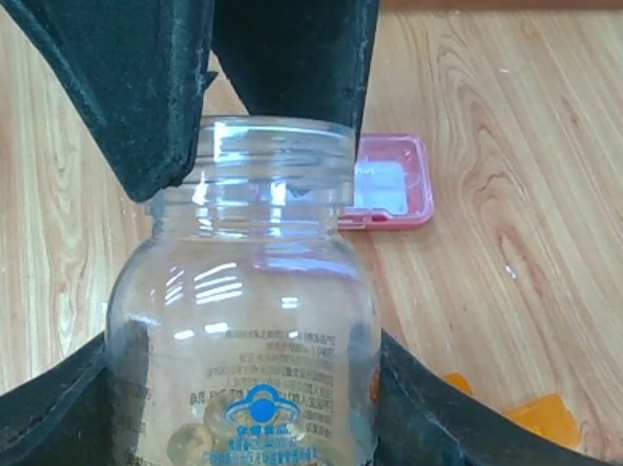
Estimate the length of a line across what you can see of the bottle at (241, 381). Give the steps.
True size ≈ 4.5 cm
Opposite edges: (109, 381), (377, 381)
Size in the image = 377 - 109 = 268 px
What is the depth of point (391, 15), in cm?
48.6
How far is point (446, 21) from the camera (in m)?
0.484
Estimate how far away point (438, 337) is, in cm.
37.6
